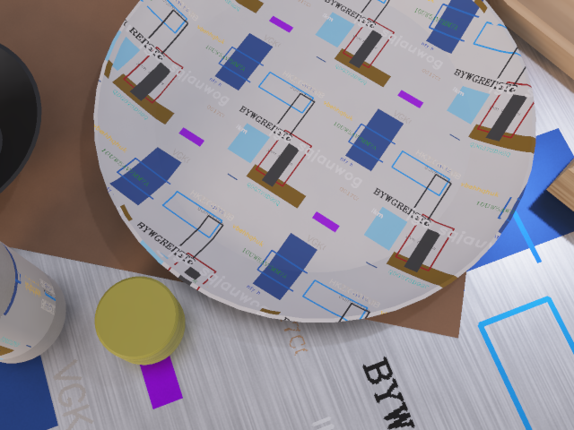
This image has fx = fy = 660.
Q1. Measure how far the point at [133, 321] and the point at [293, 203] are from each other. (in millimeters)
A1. 94 millimetres.

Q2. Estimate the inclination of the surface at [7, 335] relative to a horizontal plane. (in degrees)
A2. 90°.

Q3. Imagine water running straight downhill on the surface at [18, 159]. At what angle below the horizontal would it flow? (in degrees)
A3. 44°.

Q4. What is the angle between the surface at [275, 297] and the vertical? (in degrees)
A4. 57°.

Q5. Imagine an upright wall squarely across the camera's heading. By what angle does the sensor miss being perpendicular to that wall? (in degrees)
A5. 19°.

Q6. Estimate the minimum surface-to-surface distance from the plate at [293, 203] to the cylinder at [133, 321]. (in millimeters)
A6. 6 millimetres.

